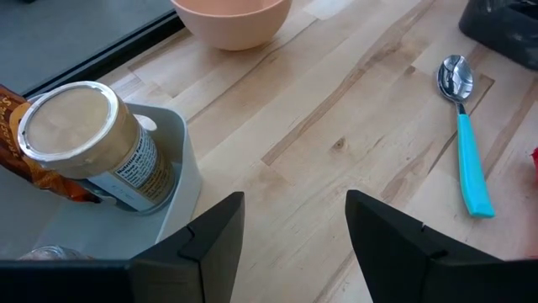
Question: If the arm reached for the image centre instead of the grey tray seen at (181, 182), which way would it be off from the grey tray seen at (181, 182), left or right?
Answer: Right.

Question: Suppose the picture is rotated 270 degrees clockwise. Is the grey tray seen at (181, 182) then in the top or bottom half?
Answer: Bottom.

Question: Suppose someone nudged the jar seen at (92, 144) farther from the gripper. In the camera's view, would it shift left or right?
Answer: Left.

